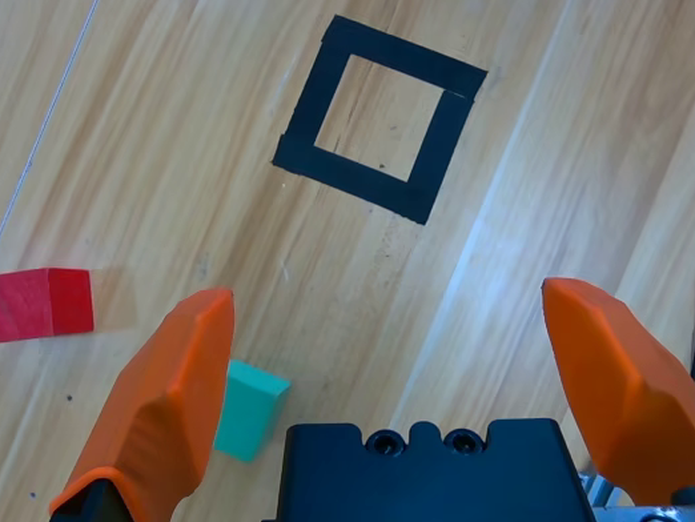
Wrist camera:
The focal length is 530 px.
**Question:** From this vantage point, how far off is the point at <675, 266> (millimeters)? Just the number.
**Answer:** 299

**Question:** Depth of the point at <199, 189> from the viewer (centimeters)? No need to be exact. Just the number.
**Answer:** 34

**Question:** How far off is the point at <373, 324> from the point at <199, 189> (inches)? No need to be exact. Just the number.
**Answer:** 5

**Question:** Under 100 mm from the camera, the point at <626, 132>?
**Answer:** no

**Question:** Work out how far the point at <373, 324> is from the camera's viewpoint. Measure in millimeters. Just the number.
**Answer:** 318

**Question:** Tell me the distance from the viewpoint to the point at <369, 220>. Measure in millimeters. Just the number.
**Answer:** 322

